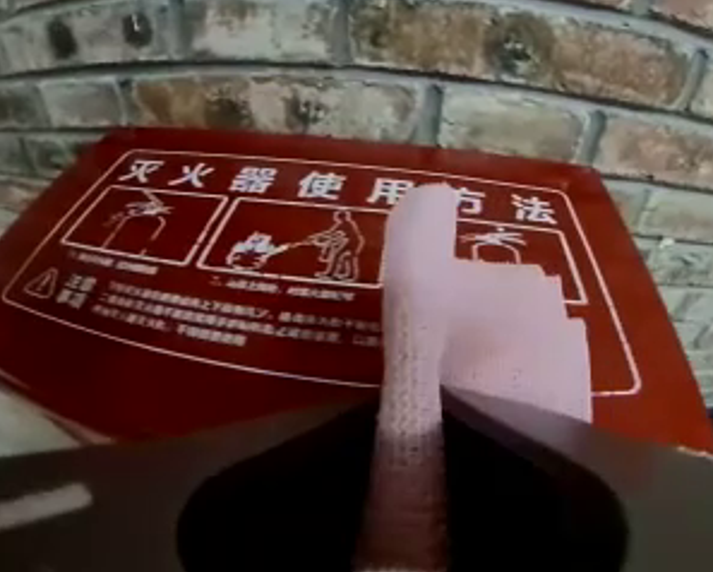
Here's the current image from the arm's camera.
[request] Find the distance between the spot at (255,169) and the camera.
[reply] 20.6 centimetres.
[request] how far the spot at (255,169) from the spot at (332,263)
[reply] 8.9 centimetres.
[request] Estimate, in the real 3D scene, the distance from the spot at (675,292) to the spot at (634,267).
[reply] 25.0 centimetres.
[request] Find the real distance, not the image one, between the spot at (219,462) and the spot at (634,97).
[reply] 28.9 centimetres.
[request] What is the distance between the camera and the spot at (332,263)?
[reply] 16.1 centimetres.
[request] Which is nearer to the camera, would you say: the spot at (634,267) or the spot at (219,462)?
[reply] The spot at (219,462).
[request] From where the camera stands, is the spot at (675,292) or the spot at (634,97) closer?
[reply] The spot at (634,97).
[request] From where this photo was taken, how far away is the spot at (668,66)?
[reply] 15.7 centimetres.
